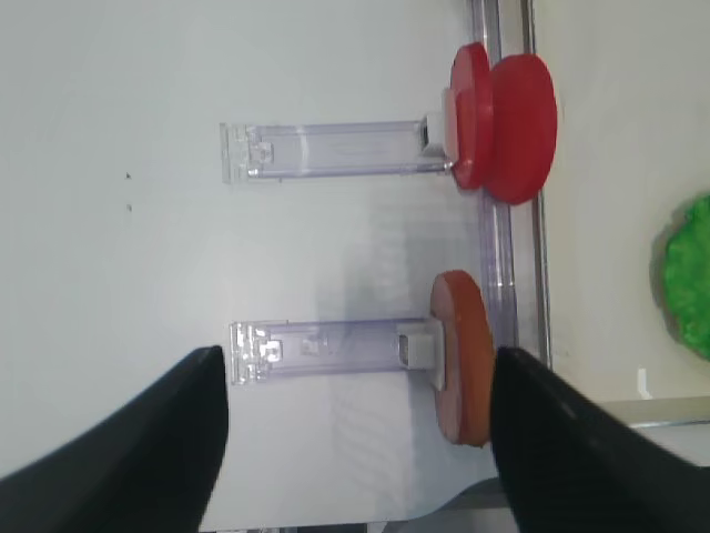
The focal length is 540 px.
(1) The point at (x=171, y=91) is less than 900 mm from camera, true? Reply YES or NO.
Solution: YES
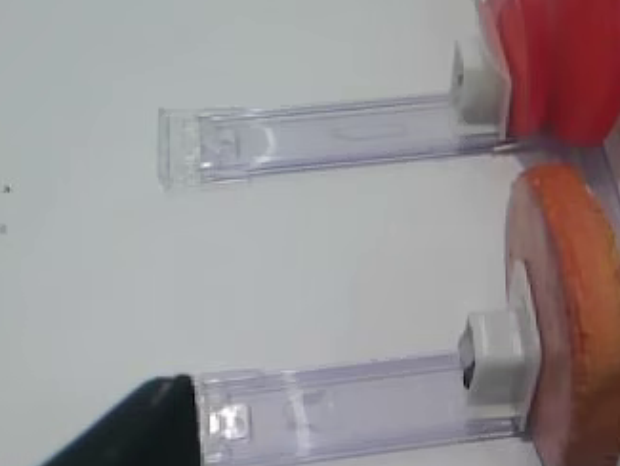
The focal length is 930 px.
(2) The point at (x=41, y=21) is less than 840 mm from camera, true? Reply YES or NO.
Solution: YES
